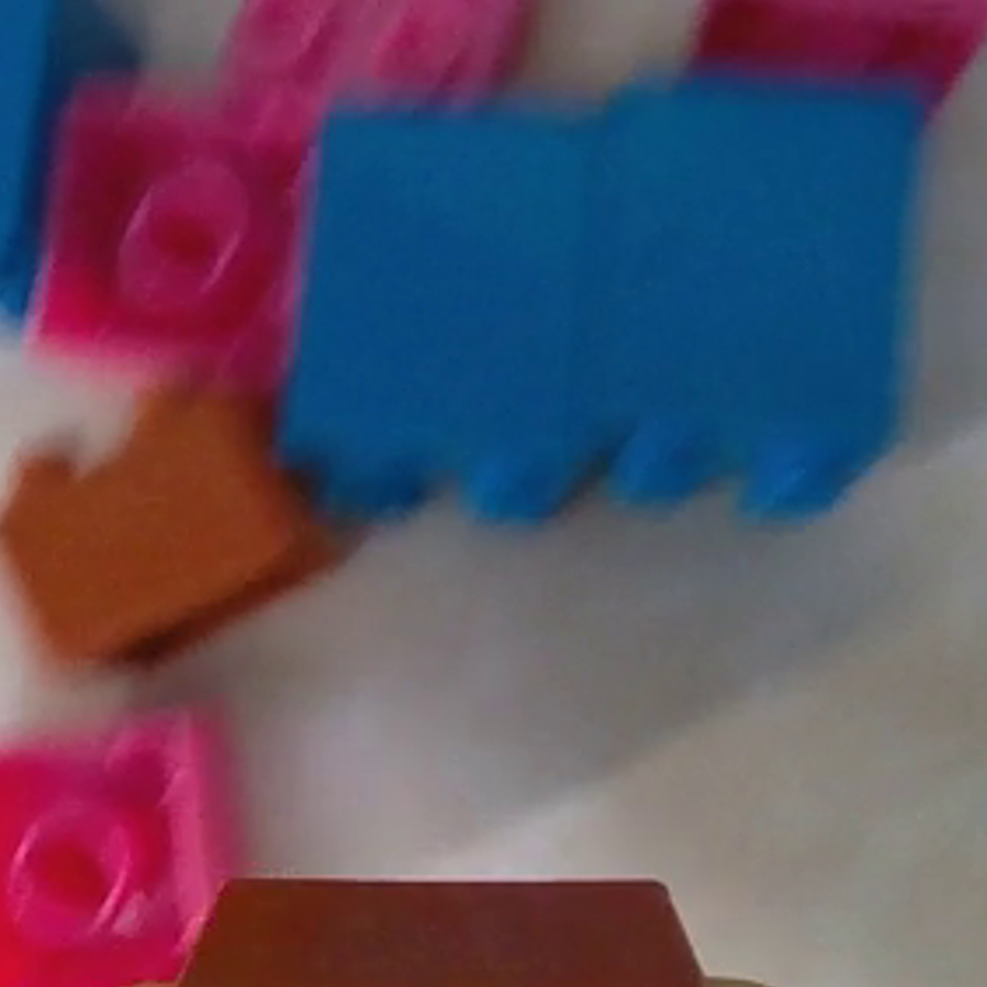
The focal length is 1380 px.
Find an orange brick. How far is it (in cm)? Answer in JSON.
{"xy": [138, 551], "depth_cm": 14.8}
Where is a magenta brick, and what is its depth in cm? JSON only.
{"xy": [82, 848], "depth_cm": 15.9}
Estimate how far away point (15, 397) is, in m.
0.184
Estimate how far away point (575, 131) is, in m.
0.147
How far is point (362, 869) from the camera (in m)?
0.174
